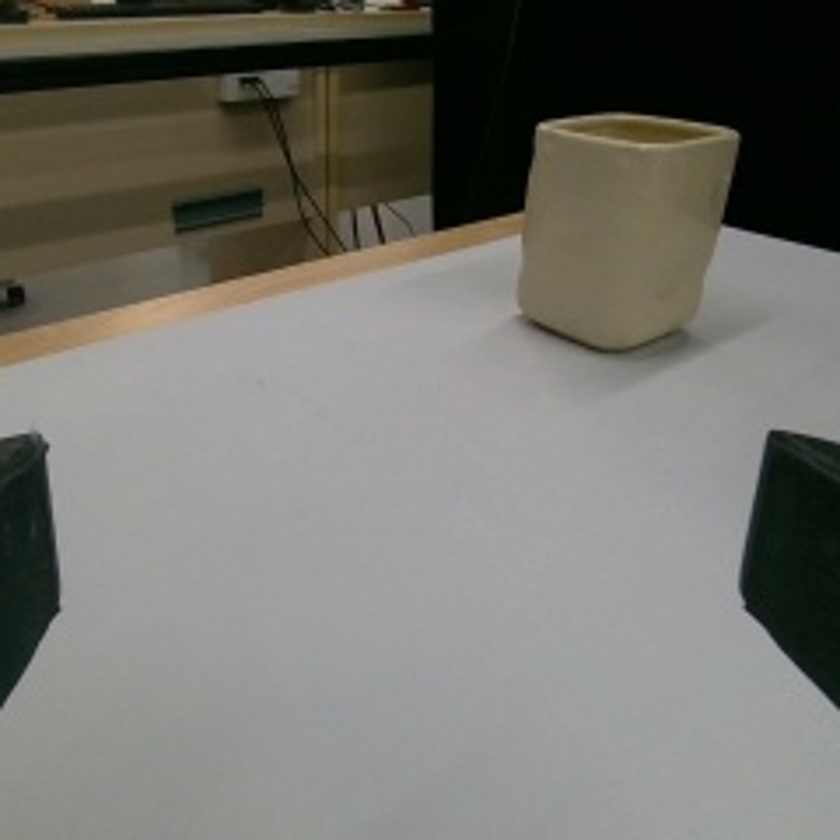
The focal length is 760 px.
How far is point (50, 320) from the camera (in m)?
2.032
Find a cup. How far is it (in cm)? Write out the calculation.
Pixel: (624, 225)
Edge pixels: (525, 217), (716, 245)
Size in pixels = sqrt((716 - 525)^2 + (245 - 217)^2) = 193 px
True size: about 9.8 cm
Distance from the camera = focal length * true size / size in pixels = 760 * 9.8 / 193 = 38.6 cm
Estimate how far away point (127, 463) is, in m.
0.320
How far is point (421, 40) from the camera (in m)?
1.385
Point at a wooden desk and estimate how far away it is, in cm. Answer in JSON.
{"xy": [8, 159], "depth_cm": 130.8}
